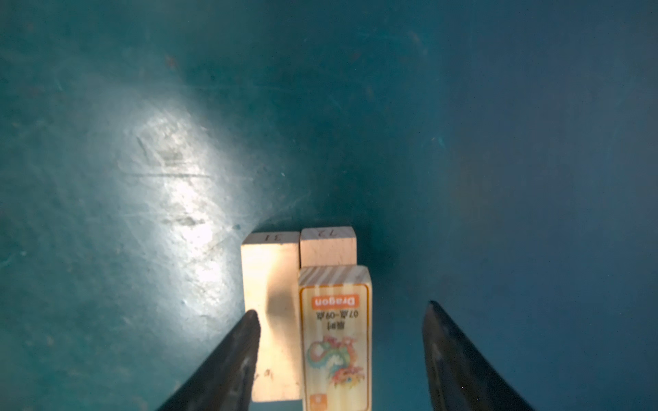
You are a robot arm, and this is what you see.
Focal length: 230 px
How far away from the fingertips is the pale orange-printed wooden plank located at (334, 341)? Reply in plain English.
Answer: The distance separating the pale orange-printed wooden plank located at (334, 341) from the fingertips is 0.8 centimeters.
